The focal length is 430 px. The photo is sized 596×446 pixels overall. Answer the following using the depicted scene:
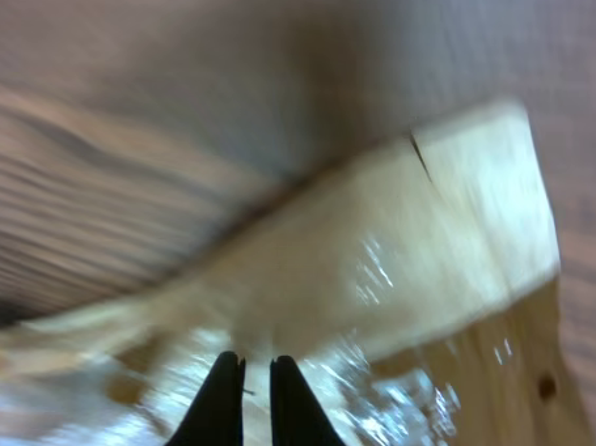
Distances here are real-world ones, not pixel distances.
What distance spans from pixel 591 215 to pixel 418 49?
61 millimetres

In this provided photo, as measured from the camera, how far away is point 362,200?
112 mm

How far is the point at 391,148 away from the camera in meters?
0.11

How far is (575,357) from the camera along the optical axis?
0.411 ft

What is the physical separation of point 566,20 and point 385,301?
3.08 inches

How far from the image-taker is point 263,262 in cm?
12.0

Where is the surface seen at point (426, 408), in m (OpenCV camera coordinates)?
(0.038, 0.055, 0.128)

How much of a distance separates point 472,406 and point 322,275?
59 millimetres

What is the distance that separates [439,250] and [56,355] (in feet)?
0.41

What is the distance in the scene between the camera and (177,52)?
0.351 ft

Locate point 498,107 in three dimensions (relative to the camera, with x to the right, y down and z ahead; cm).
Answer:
(4.8, -2.8, 10.5)

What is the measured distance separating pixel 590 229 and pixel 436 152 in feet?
0.15

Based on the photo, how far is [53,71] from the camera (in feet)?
0.36

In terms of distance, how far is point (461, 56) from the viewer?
0.10 meters

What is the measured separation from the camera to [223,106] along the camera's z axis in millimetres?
111

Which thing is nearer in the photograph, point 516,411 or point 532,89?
point 532,89

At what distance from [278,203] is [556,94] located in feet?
0.24

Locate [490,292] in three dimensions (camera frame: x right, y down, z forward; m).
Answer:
(0.051, 0.018, 0.116)

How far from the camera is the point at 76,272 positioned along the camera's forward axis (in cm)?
13.2

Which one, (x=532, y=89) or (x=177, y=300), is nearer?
(x=532, y=89)

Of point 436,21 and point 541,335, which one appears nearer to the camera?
point 436,21
